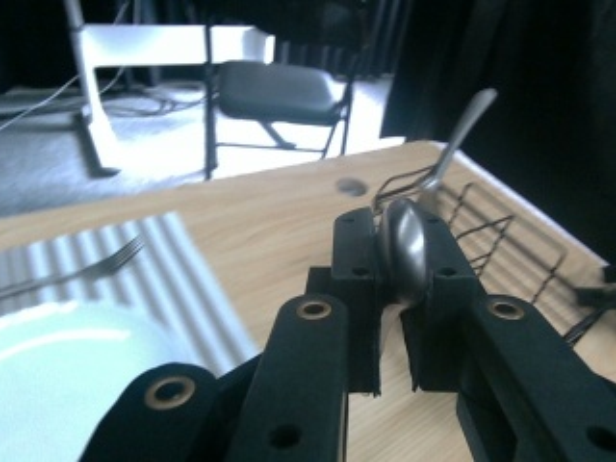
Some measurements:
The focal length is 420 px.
nearer the camera? the knife @ (407, 251) or pixel (335, 145) -> The knife @ (407, 251).
How far off is pixel (110, 385) from whoever took this picture? In inches, please. Round it. -> Approximately 14 inches.
From where the camera is, is pixel (216, 243) the more distant one compared to pixel (285, 129)? -> No.
Work out how far pixel (16, 122) is from the camera's viewpoint. In inches, please. Round it. -> Approximately 71 inches.
Could you check which is nearer to the camera, pixel (151, 205) or pixel (547, 189)? -> Pixel (151, 205).
Length of the straight line joining pixel (216, 243) and the knife @ (407, 251)? In inches, please. Round it. -> Approximately 17 inches.
